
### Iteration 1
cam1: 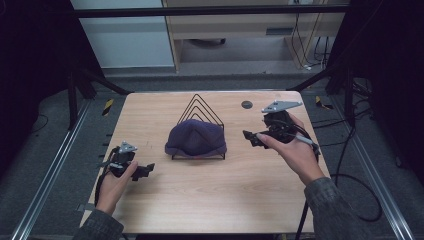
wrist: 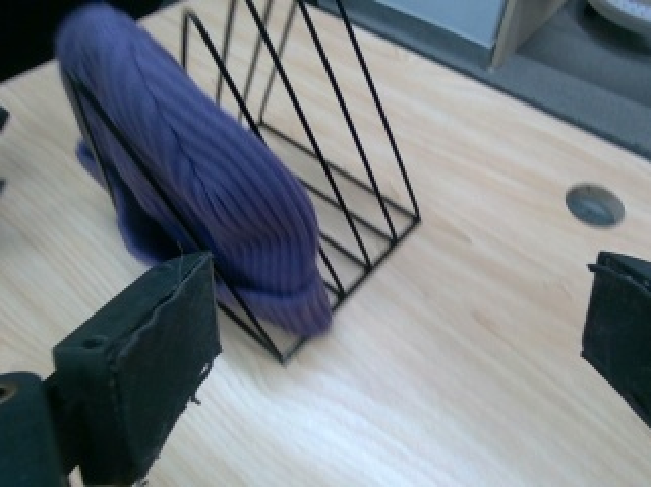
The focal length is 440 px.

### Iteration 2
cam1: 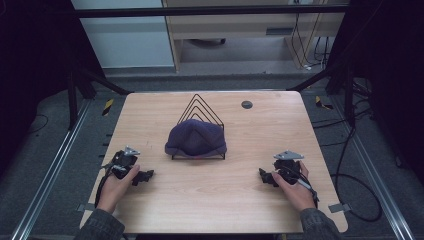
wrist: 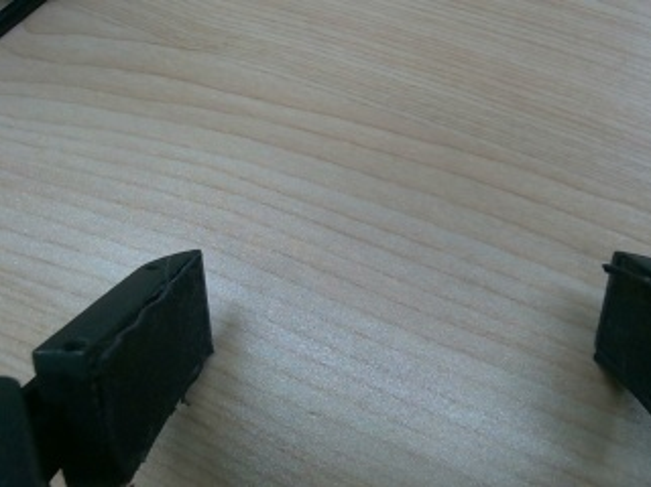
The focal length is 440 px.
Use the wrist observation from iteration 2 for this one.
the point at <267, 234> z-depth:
0.11 metres.
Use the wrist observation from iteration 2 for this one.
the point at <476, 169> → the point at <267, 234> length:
0.06 metres.
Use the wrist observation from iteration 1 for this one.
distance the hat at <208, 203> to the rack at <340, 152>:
0.22 metres.
